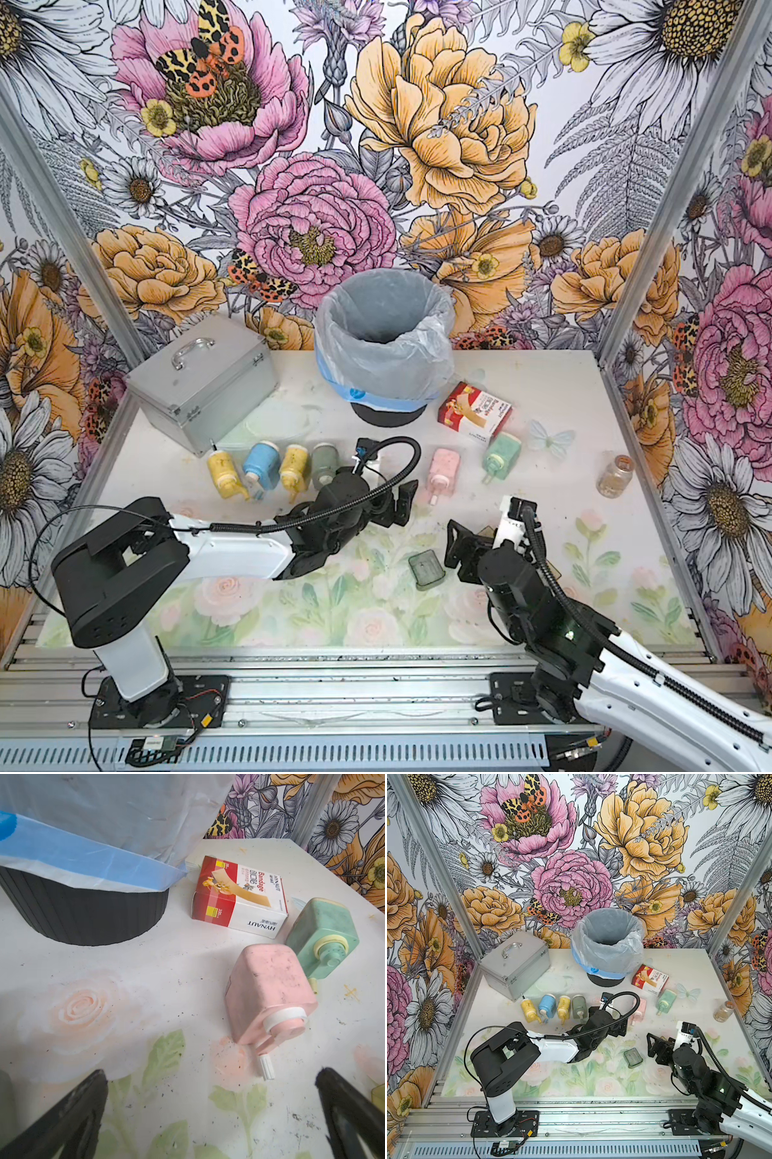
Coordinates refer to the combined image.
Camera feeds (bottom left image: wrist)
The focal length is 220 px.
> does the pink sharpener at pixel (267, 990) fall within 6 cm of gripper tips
No.
